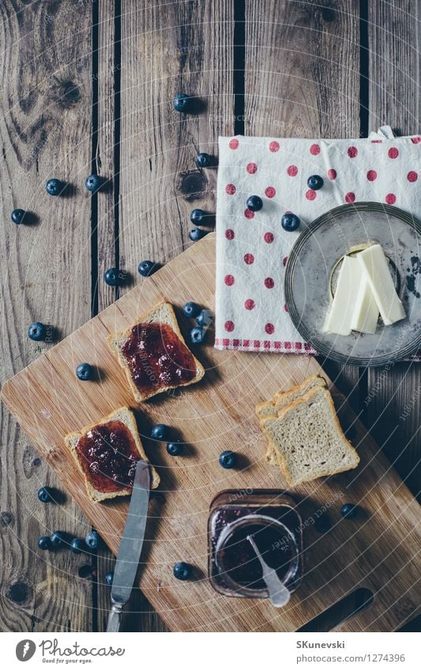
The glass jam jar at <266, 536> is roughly 4 inches across.
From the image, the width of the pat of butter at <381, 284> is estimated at 1 inch.
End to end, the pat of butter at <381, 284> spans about 3 inches.
